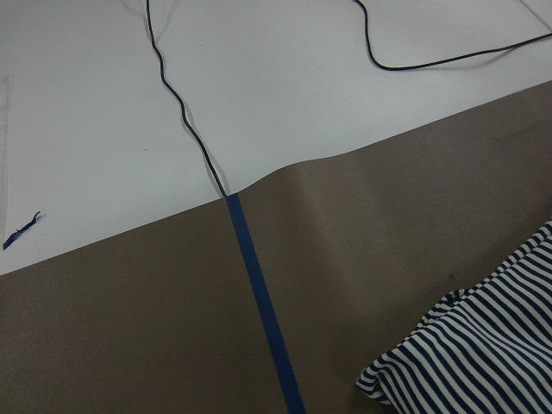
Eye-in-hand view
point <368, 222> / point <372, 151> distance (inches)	2.4
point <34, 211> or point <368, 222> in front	point <368, 222>
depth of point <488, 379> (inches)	8.1
